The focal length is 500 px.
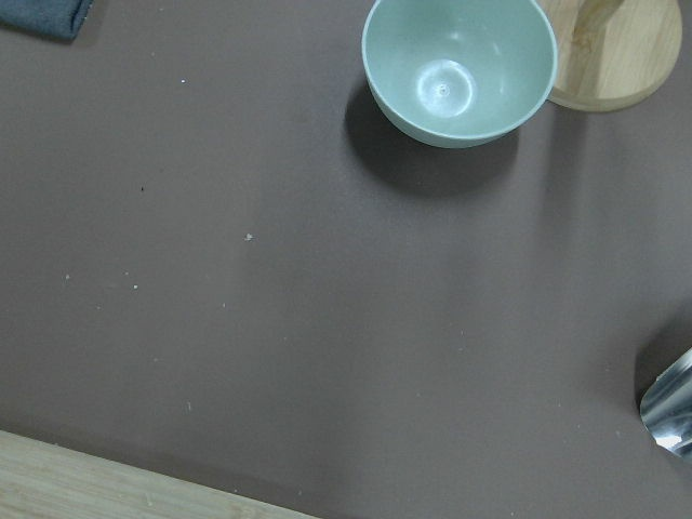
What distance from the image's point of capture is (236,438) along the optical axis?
33.9 cm

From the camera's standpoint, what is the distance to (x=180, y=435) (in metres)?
0.339

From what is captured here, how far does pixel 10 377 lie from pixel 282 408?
190 millimetres

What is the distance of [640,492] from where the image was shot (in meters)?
0.334

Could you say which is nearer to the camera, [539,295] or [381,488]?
[381,488]

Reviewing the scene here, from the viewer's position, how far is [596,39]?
1.277 feet

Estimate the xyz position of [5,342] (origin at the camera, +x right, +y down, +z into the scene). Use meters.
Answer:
(-0.240, 0.059, 0.350)

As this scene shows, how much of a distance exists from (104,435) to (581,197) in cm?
38.0

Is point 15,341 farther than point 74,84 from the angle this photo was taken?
No

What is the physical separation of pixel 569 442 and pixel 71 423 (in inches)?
13.33

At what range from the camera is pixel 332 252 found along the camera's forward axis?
364mm

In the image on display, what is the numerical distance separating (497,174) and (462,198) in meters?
0.034

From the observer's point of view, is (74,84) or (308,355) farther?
(74,84)

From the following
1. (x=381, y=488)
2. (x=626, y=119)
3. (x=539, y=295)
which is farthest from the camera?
(x=626, y=119)

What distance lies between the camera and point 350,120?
0.385 meters

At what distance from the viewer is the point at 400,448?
0.338 m

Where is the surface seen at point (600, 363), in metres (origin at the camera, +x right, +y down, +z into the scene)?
(0.177, 0.074, 0.350)

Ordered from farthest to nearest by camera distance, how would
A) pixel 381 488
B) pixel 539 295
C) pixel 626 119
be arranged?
pixel 626 119 > pixel 539 295 > pixel 381 488

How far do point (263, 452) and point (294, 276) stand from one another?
0.399ft

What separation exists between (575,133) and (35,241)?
1.354 ft

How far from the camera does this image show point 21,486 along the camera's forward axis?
32.2 centimetres

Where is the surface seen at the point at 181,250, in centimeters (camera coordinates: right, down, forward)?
(-12.1, -0.6, 36.4)

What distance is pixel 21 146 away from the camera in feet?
1.239
